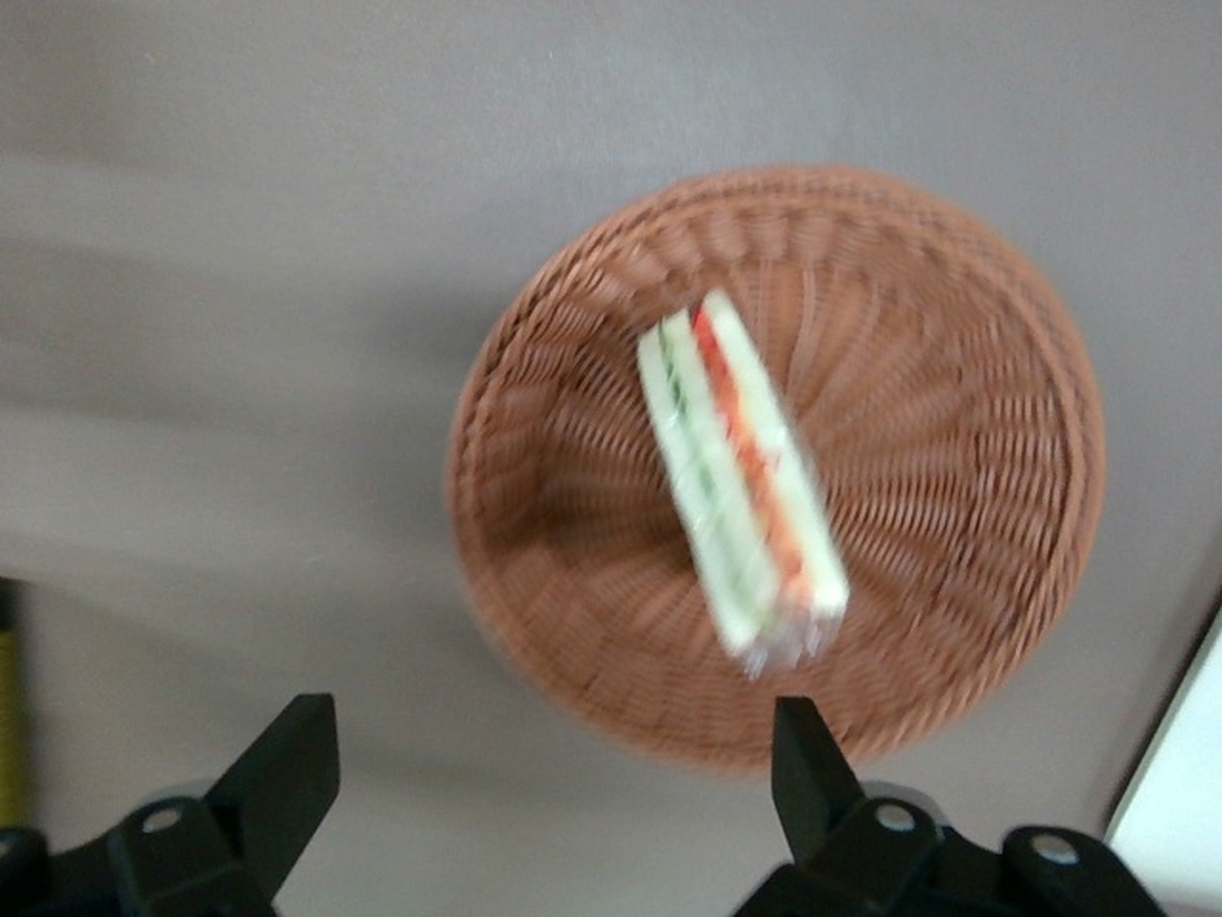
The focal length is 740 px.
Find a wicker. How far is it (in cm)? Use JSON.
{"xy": [957, 384], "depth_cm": 35.4}
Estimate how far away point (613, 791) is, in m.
0.453
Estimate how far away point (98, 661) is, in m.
0.438
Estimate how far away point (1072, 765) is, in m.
0.435
